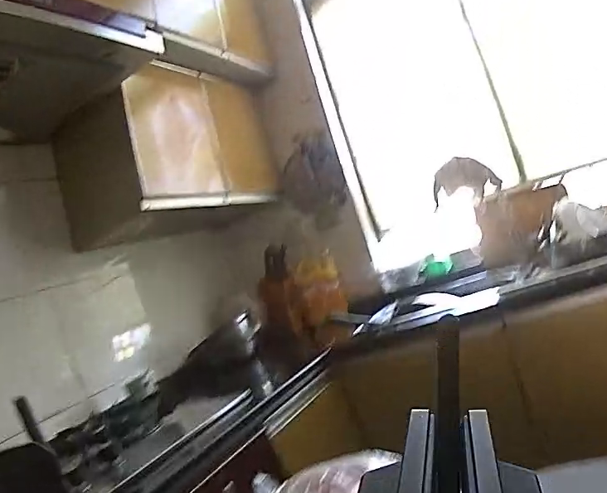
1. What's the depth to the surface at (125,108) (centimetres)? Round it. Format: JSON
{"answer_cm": 124}
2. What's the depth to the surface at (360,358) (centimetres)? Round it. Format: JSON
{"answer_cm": 122}
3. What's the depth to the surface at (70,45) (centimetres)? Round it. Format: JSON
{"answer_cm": 93}
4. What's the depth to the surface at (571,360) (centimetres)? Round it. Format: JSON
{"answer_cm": 101}
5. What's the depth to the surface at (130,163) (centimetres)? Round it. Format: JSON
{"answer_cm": 124}
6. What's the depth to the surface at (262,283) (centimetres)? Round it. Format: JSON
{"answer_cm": 182}
